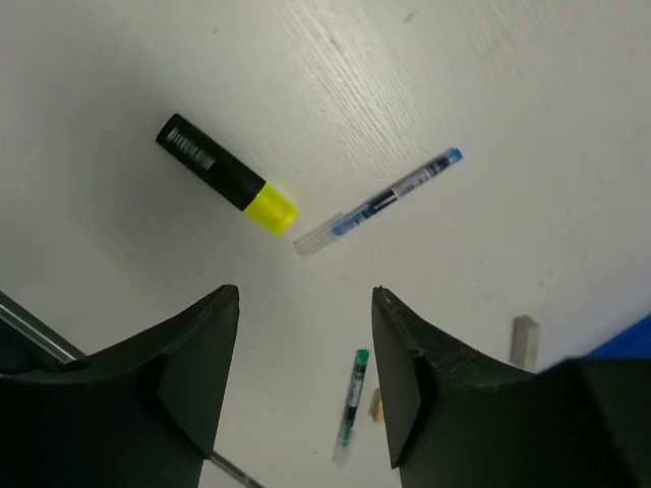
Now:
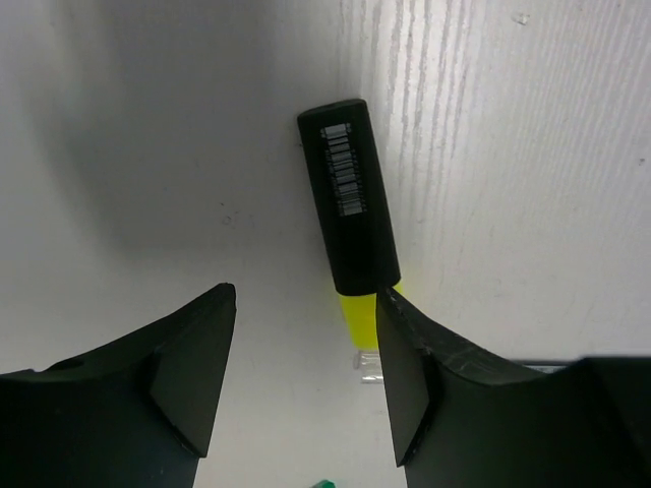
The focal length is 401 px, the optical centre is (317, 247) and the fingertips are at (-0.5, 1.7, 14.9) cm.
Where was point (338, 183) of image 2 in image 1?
[192, 156]
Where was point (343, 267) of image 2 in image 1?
[232, 195]
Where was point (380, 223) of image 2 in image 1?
[231, 162]
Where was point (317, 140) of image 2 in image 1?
[168, 143]
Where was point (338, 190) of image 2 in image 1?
[195, 159]
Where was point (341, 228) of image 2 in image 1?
[212, 175]
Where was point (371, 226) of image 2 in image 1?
[226, 166]
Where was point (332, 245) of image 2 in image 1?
[218, 188]
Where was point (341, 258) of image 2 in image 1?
[227, 191]
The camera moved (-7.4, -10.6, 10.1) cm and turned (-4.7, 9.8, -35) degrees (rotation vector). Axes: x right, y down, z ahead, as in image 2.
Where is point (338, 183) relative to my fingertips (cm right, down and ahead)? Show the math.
In image 1: (192, 156)
Lens distortion: small
Corrected for the turn = (192, 156) rotated by (4.7, -9.8, 35) degrees = (206, 34)
Parallax in y = 34 − 183 = -149 px
Pixels from centre = 34 − 247 = -213 px
Depth = (focal length × move down − pixels from centre × move ahead) / parallax = (401 × (-10.6) − (-213) × 10.1) / (-149) = (-4250.6 − (-2151.3)) / (-149) = -2099.3 / (-149) = 14.1 cm
Right of the camera = (x − centre x) × depth / focal length = (338 − 317) × 14.1 / 401 = 0.7 cm
Down from the camera = (y − centre y) × depth / focal length = (183 − 247) × 14.1 / 401 = -2.3 cm
Offset = (right, down, depth) − fingertips = (0.7, -2.3, 14.1) − (-0.5, 1.7, 14.9) = (1.2, -4.0, -0.8) cm
Would closing now pinch that exact spot? no
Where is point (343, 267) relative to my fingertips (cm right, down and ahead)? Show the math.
In image 1: (232, 195)
Lens distortion: small
Corrected for the turn = (232, 195) rotated by (4.7, -9.8, 35) degrees = (218, 97)
Parallax in y = 97 − 267 = -170 px
Pixels from centre = 97 − 247 = -150 px
Depth = (focal length × move down − pixels from centre × move ahead) / parallax = (401 × (-10.6) − (-150) × 10.1) / (-170) = (-4250.6 − (-1515)) / (-170) = -2735.6 / (-170) = 16.1 cm
Right of the camera = (x − centre x) × depth / focal length = (343 − 317) × 16.1 / 401 = 1.0 cm
Down from the camera = (y − centre y) × depth / focal length = (267 − 247) × 16.1 / 401 = 0.8 cm
Offset = (right, down, depth) − fingertips = (1.0, 0.8, 16.1) − (-0.5, 1.7, 14.9) = (1.5, -0.9, 1.2) cm
Would closing now pinch that exact spot? maybe
